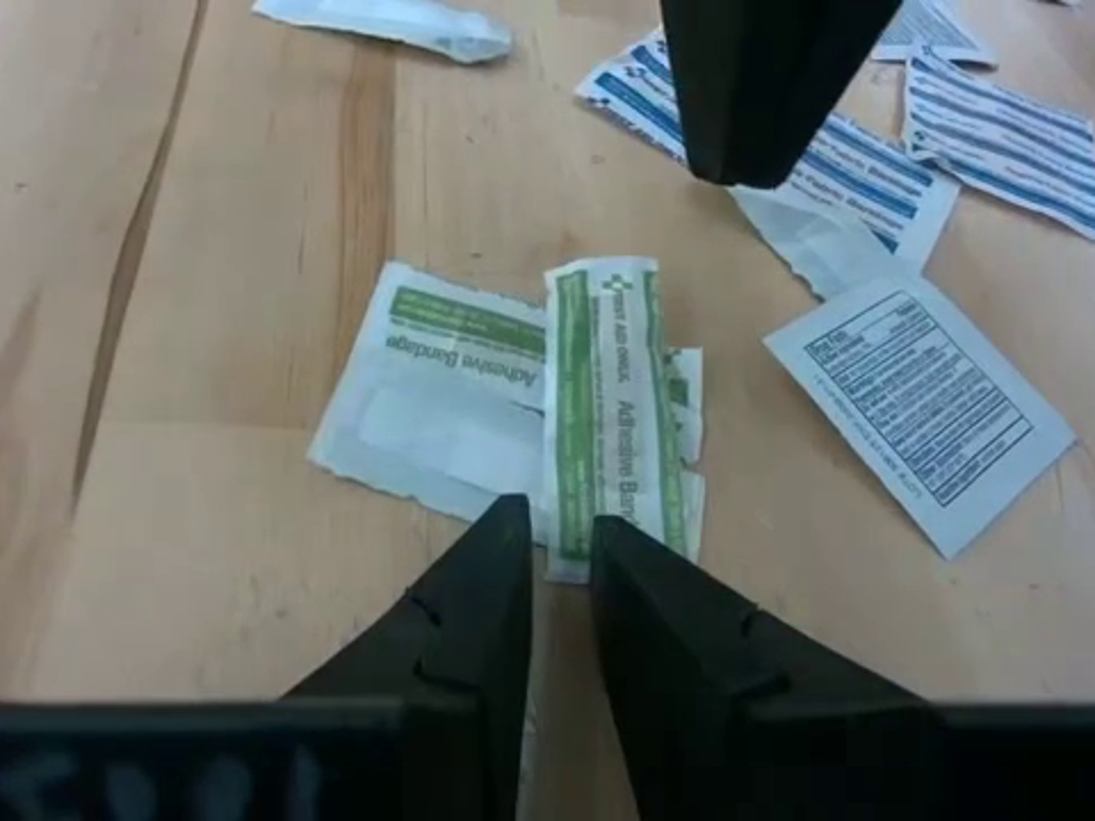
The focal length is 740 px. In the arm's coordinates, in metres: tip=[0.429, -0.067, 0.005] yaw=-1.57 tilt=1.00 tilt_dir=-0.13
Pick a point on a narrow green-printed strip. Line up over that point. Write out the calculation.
Narrow green-printed strip: at (571, 523)
Where the gripper would land: (553, 549)
Offset right in the image ~ 0.003 m
Offset up in the image ~ 0.004 m
Image right, in the arm's axes = (cos(yaw), sin(yaw)) = (cos(-1.57), sin(-1.57)) = (0.001, -1.000)
Image up, in the arm's axes = (-sin(yaw), cos(yaw)) = (1.000, 0.001)
Move = offset right * image right + offset up * image up = 0.003 * (0.001, -1.000) + 0.004 * (1.000, 0.001) = (0.004, -0.003) m
Goal = tip + move = (0.429, -0.067) + (0.004, -0.003) = (0.433, -0.070) m
Distance to move = sqrt(0.004**2 + (-0.003)**2) = 0.005 m
Already lined up (within 0.02 m)? 0.005 < 0.02, so yes
